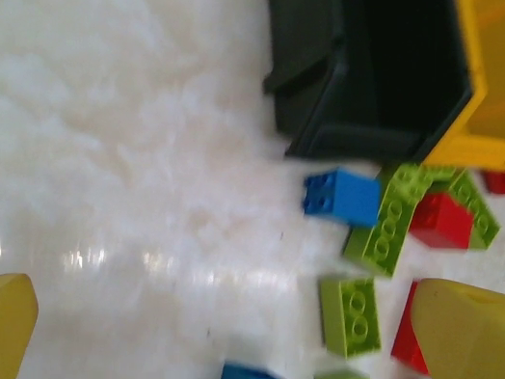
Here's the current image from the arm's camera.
If the gripper swept sideways toward the red lego at (439,220), which of its sides, right or left, would the gripper reach first, as seen from the camera?
Answer: left
To set a block down between the red lego at (439,220) and the blue lego at (341,196) in the image, which side of the blue lego at (341,196) should it go on, left or right?
Answer: right
Looking through the wrist camera, on which side of the gripper would you find the blue lego at (341,196): left or right?
Answer: right
